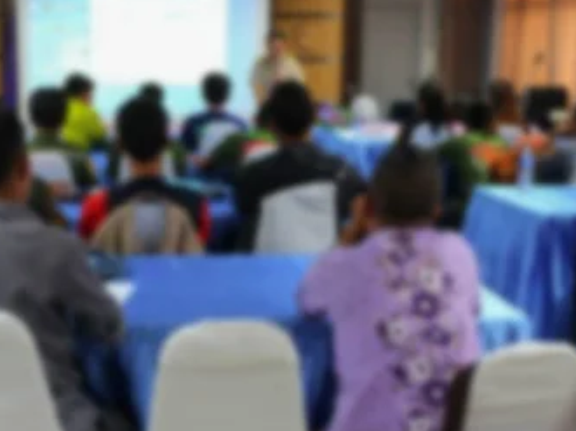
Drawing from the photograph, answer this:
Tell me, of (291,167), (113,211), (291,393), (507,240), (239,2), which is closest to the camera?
(291,393)

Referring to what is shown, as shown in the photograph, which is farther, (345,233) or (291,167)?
(291,167)

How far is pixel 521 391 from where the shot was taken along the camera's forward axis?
1.58m

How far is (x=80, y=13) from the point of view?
9.15 meters

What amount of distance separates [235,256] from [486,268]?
6.89 feet

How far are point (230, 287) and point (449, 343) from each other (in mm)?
700

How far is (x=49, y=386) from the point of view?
1741 mm

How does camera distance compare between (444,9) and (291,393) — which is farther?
(444,9)

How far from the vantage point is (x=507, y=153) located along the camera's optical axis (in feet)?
16.6

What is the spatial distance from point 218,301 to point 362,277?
50cm

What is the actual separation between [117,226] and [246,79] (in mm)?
7269

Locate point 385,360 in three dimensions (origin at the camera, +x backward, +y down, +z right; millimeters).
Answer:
(-1689, 280, 186)

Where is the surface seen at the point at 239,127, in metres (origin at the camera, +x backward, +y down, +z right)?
(-5.44, -0.54, -0.30)

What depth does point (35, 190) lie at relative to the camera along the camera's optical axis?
2.46 metres

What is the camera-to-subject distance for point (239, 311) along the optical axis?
203 cm

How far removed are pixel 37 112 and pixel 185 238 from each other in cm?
186

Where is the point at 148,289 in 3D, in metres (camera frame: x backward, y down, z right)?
(-2.18, 0.19, -0.35)

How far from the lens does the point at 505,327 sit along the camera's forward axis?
2141 mm

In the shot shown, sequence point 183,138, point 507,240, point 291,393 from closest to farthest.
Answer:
1. point 291,393
2. point 507,240
3. point 183,138

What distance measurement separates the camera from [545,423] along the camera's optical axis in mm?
1631

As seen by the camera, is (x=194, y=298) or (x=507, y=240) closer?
(x=194, y=298)

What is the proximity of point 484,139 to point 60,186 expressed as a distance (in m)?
2.60

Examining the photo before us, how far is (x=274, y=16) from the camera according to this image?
10271 mm
